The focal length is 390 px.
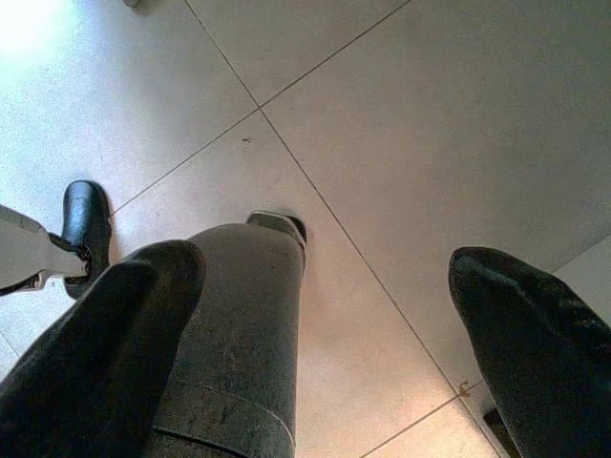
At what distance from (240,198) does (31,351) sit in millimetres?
559

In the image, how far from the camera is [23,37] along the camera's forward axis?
592mm

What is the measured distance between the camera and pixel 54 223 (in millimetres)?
634

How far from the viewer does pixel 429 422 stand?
0.641m

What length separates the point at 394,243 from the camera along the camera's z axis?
24.47 inches

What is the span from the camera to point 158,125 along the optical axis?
604 mm

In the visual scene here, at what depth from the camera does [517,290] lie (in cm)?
7.3

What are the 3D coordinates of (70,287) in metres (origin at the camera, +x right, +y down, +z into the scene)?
(-0.381, 0.101, 0.621)

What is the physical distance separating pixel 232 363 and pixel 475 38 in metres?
0.635

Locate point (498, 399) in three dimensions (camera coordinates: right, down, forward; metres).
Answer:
(0.040, 0.036, 0.081)

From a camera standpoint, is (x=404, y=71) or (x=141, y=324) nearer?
(x=141, y=324)

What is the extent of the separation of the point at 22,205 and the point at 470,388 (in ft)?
2.611

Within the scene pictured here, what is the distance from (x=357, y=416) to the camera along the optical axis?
2.113 ft

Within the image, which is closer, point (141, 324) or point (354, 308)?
point (141, 324)

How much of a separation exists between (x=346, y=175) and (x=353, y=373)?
324 millimetres

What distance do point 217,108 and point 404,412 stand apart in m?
0.581

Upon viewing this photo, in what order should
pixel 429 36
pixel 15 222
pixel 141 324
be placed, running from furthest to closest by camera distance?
1. pixel 429 36
2. pixel 15 222
3. pixel 141 324

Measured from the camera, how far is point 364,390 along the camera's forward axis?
64.0 centimetres

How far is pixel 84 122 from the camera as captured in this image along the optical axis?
60.7cm

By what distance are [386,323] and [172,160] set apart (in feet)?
1.413

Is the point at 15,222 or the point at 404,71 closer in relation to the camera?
the point at 15,222

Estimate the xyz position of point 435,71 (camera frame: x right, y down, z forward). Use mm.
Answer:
(197, -234, 586)

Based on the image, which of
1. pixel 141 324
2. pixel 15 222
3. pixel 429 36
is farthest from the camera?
pixel 429 36
